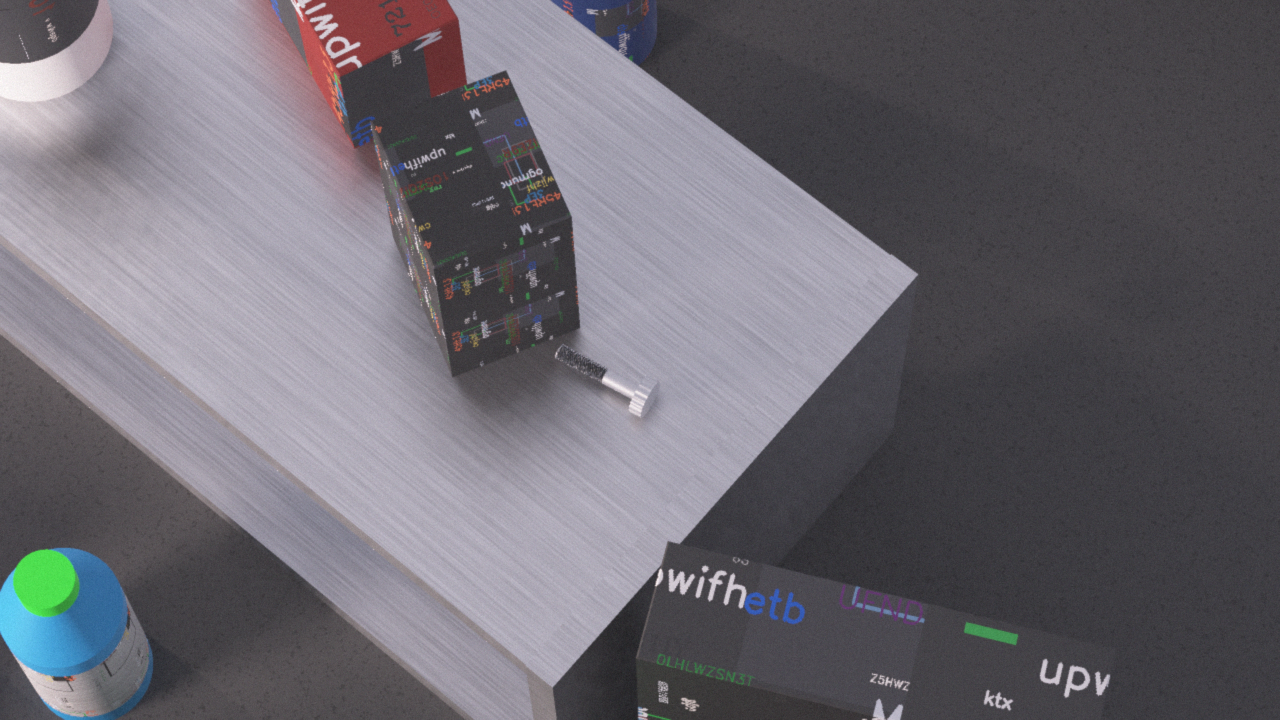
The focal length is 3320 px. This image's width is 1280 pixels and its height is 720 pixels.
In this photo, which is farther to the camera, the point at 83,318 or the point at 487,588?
the point at 83,318

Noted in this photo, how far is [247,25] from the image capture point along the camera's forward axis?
5.367 feet

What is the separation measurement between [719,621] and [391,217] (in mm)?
262

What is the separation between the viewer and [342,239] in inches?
62.66

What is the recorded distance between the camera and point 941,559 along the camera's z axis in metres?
1.75

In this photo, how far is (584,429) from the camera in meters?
1.55

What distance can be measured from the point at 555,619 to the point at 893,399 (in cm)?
28.3

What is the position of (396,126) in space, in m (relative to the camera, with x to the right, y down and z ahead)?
(-0.108, -0.104, 1.472)

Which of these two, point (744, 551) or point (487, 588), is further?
point (744, 551)

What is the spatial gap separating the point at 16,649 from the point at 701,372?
14.46 inches

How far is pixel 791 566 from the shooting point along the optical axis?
1747 millimetres

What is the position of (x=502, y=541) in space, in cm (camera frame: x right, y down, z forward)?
(-6.4, 8.4, 153.3)

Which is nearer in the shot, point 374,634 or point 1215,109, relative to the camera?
point 374,634

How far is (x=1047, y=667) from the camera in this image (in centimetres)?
143.2

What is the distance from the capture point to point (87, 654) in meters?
1.63

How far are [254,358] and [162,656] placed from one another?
0.24m

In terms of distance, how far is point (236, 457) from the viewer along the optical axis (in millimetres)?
1757
